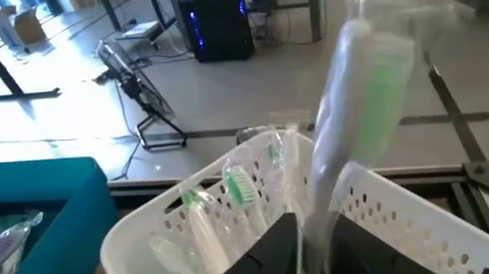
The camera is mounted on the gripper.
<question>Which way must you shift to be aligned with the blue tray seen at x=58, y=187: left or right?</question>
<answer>Left for the blue tray seen at x=58, y=187.</answer>
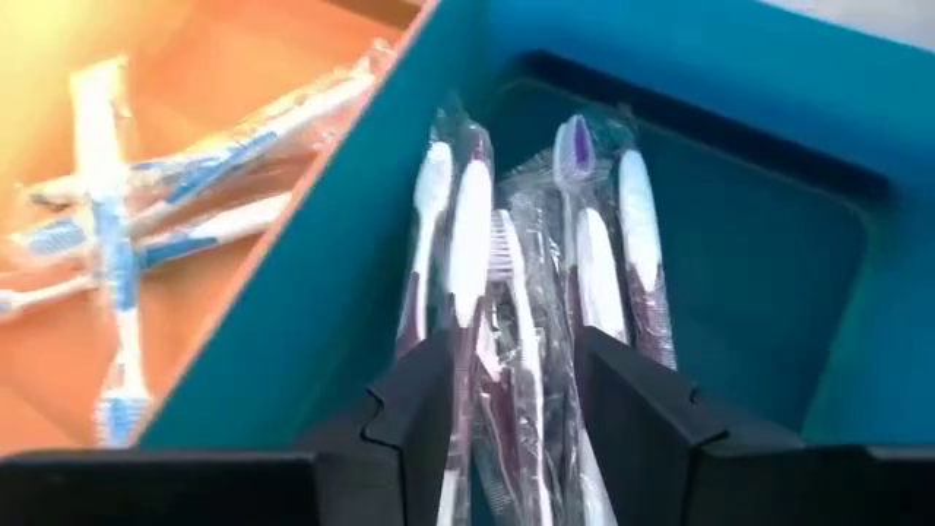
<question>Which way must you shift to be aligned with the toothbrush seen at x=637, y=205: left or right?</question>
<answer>Right for the toothbrush seen at x=637, y=205.</answer>
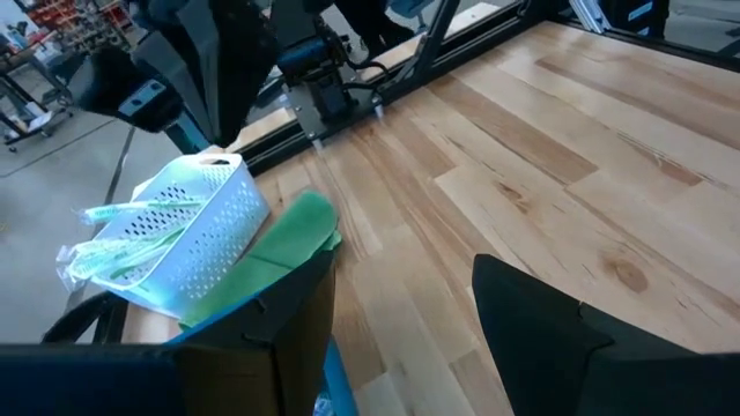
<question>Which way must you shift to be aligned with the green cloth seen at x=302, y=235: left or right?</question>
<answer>Left for the green cloth seen at x=302, y=235.</answer>
